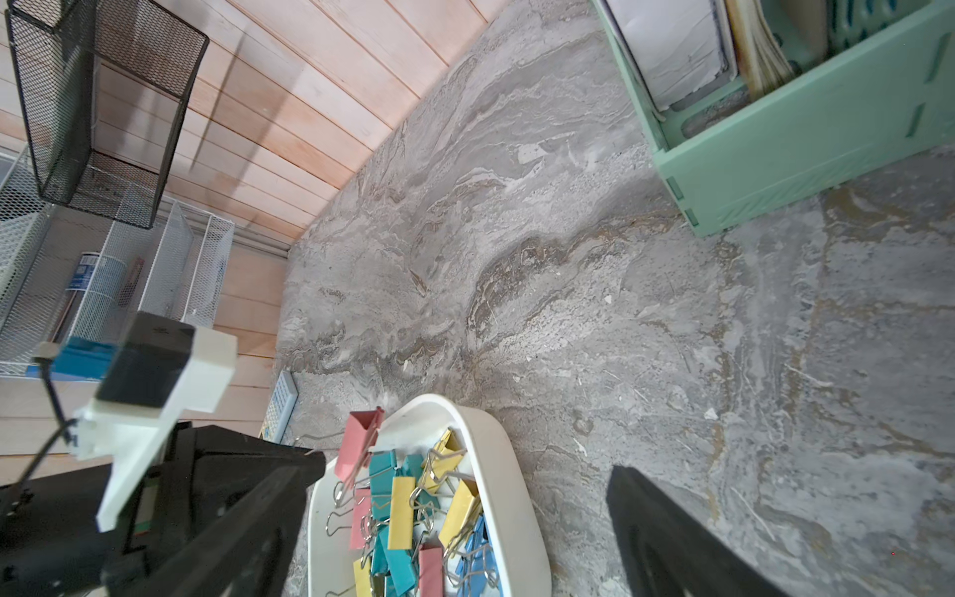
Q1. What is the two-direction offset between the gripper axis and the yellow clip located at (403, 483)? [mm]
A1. 52 left; 189 down

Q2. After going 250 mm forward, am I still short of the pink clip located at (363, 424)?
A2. No

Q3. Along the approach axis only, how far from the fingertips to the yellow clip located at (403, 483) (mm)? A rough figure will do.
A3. 135

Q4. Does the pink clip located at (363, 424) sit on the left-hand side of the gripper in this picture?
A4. Yes

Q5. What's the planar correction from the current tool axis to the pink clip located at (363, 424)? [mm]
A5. 71 left; 99 down

